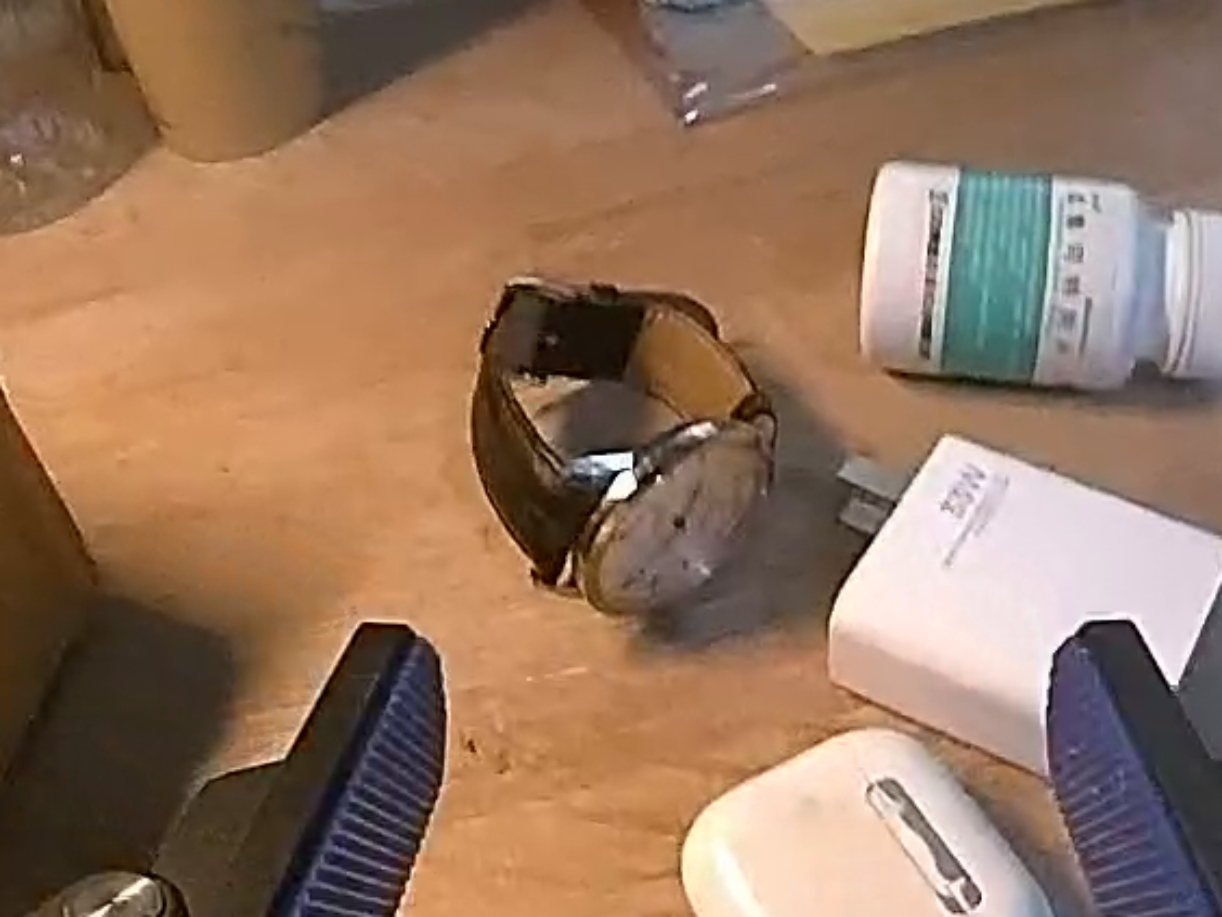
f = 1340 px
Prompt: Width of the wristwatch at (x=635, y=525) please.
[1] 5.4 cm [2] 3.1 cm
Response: [1] 5.4 cm

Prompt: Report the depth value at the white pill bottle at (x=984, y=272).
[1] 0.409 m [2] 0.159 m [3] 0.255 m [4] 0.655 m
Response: [3] 0.255 m

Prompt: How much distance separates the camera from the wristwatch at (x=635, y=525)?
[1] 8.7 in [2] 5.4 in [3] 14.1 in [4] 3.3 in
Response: [1] 8.7 in

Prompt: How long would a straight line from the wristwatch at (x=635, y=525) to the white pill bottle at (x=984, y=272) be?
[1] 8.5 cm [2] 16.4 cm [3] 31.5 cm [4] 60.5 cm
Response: [1] 8.5 cm

